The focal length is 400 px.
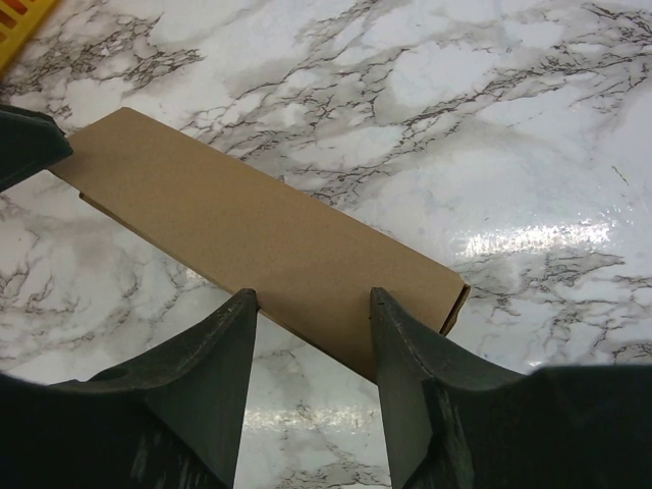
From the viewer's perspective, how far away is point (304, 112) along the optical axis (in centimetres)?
27.4

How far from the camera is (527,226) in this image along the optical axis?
0.232 metres

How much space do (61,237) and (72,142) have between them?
6.53 inches

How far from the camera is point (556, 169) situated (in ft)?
0.760

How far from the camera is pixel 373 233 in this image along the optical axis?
0.159 meters

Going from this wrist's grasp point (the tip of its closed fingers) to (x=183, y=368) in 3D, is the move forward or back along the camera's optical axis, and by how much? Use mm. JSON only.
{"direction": "back", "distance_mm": 69}

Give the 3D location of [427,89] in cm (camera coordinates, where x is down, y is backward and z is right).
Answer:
(-10.1, -25.6, 6.3)

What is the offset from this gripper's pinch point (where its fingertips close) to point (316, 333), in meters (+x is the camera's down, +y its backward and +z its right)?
(0.013, -0.001, 0.001)

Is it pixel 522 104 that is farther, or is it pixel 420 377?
pixel 522 104

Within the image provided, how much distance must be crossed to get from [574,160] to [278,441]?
0.811ft

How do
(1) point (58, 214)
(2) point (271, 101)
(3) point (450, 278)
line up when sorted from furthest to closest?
(1) point (58, 214)
(2) point (271, 101)
(3) point (450, 278)

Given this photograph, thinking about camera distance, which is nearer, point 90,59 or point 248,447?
point 248,447

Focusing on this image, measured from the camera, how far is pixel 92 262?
0.991 feet

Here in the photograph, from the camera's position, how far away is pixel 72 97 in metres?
0.326

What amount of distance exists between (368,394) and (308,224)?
0.131 m

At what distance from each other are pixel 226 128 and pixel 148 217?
0.140m

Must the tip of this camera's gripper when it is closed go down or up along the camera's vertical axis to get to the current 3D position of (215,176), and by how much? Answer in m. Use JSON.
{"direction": "up", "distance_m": 0.050}

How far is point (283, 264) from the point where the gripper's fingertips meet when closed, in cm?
2.0

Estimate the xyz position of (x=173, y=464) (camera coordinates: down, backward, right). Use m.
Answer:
(0.039, -0.072, -0.028)

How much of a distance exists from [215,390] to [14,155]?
119 millimetres

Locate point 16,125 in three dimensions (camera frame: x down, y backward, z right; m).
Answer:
(-0.043, -0.140, -0.110)

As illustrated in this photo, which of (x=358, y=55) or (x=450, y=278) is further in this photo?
(x=358, y=55)

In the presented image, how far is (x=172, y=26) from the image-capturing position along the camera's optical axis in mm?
309

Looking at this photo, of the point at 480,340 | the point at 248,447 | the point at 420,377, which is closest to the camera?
the point at 420,377

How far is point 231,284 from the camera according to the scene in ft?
0.512

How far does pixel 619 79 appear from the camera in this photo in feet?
0.751

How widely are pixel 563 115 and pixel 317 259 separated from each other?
0.182m
